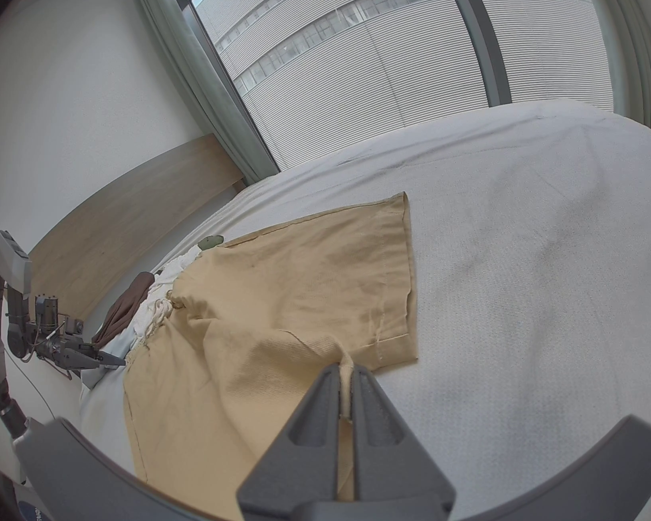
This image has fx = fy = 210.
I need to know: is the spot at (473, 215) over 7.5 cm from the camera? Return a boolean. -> true
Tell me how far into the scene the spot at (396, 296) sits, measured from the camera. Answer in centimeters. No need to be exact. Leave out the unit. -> 15
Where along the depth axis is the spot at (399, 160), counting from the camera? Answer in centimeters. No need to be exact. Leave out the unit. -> 41
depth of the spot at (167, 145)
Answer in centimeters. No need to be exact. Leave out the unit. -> 98
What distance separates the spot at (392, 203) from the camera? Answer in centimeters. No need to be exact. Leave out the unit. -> 27
